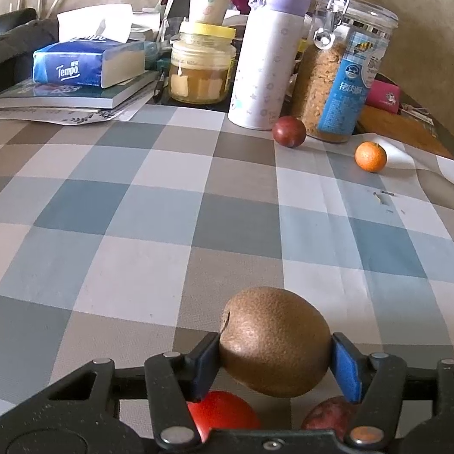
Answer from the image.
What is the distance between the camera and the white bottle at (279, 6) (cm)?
roughly 25.5cm
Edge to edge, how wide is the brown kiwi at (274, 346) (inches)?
roughly 1.8in
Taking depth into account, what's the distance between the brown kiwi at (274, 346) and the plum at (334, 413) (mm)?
roughly 40mm
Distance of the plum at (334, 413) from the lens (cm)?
roughly 12.4cm
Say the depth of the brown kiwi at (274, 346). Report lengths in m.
roughly 0.123m
